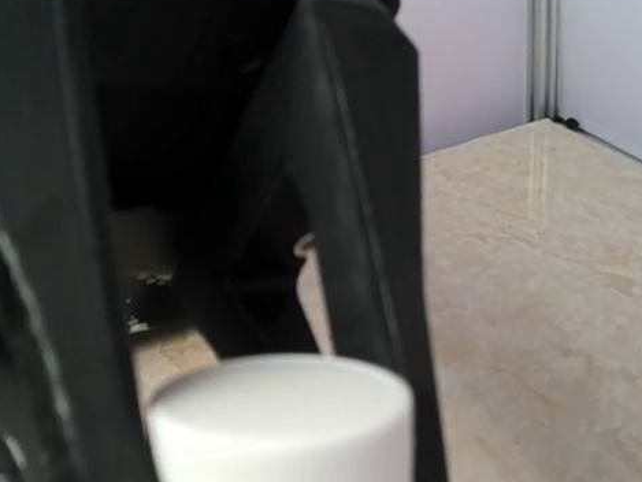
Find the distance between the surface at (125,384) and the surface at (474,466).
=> 0.435 metres
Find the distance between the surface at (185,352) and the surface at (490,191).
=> 0.388 metres
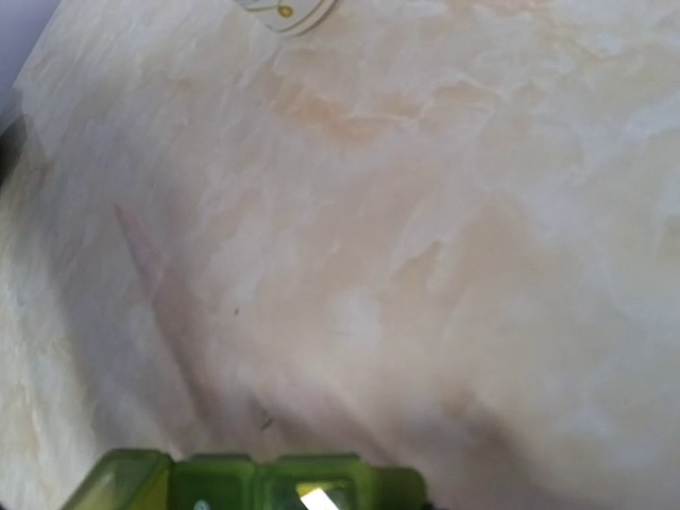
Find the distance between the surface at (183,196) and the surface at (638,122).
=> 0.156 metres
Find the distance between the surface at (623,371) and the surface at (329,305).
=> 0.072 metres
